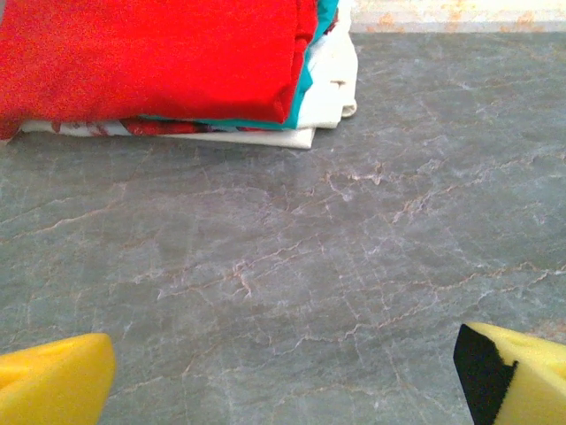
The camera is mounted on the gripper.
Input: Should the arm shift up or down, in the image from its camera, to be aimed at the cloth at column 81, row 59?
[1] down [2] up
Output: 2
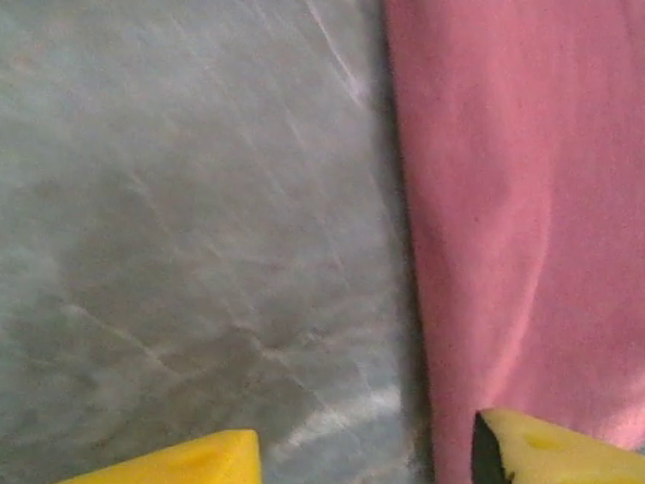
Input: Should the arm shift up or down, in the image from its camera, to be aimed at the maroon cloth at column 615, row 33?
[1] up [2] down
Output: 1
